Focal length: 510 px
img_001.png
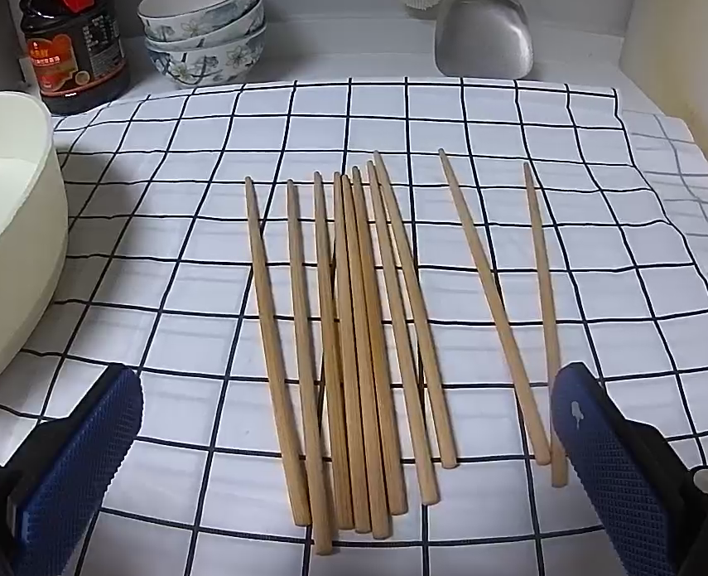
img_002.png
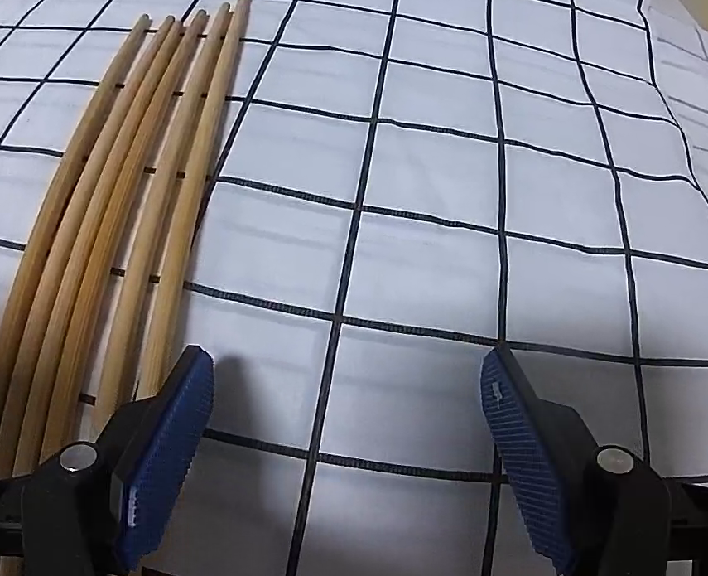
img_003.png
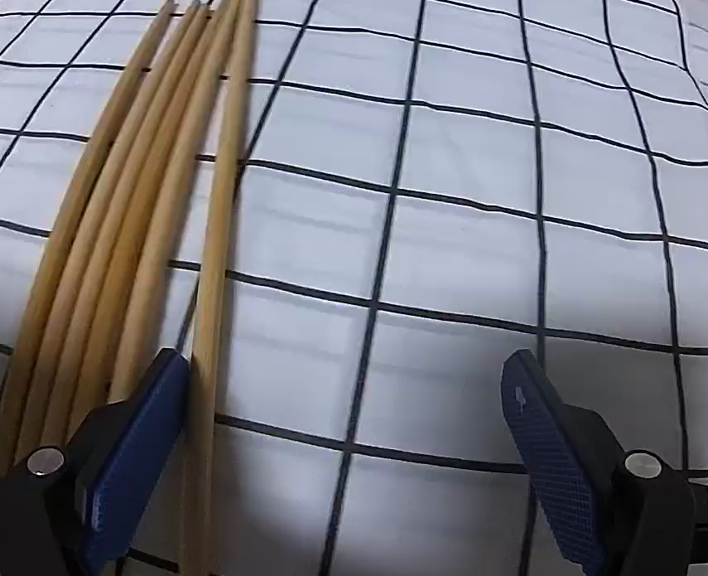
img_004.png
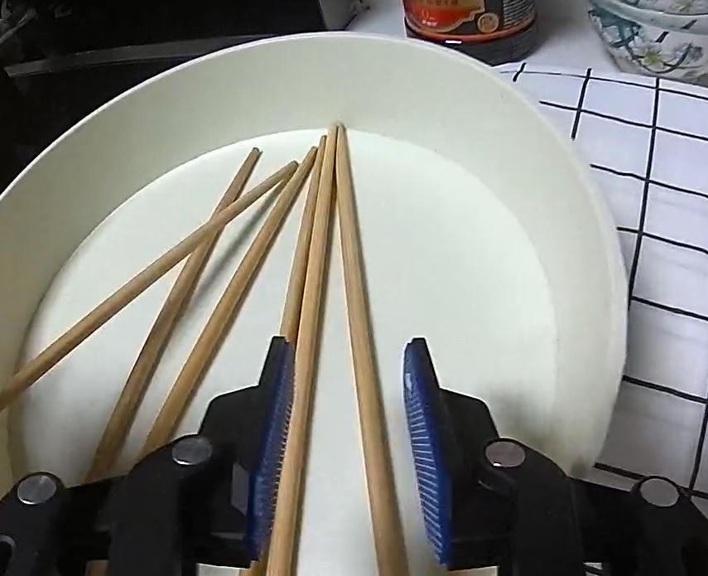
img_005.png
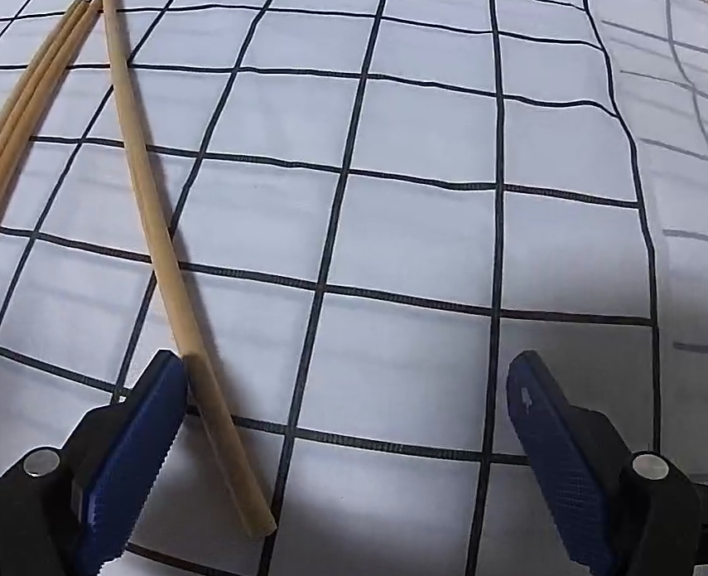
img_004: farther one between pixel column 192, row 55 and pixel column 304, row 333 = pixel column 192, row 55
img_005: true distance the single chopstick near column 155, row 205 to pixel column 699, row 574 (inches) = 7.6
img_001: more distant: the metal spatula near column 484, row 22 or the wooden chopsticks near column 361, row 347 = metal spatula
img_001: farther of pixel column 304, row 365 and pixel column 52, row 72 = pixel column 52, row 72
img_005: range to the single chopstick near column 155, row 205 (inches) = 5.6
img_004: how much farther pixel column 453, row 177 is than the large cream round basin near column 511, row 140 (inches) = 1.8
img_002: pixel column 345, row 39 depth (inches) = 7.9
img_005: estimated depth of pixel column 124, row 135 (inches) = 6.1
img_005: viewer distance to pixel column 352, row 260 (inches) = 5.4
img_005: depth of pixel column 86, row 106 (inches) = 6.4
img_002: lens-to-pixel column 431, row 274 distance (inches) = 5.9
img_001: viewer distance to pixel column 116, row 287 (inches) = 11.1
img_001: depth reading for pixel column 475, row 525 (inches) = 7.6
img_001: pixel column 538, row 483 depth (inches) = 8.0
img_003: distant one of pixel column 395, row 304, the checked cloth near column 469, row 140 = checked cloth near column 469, row 140
